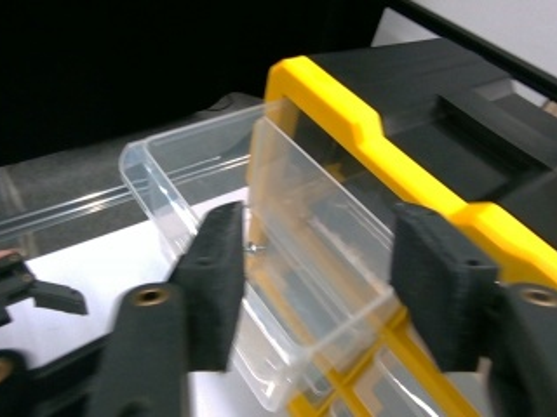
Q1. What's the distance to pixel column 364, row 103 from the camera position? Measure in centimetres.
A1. 18.5 cm.

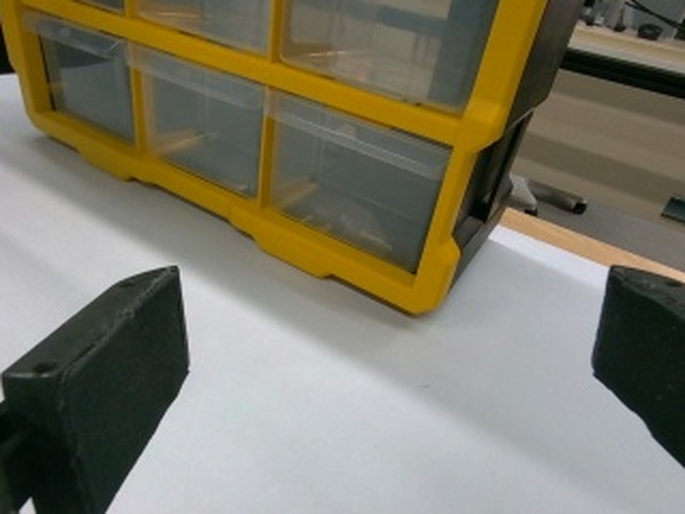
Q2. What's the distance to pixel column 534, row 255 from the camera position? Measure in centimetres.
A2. 36.9 cm.

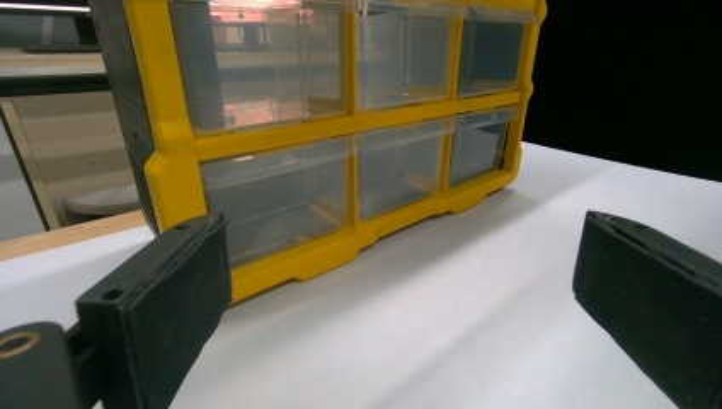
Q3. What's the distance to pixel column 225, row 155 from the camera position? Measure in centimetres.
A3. 21.9 cm.

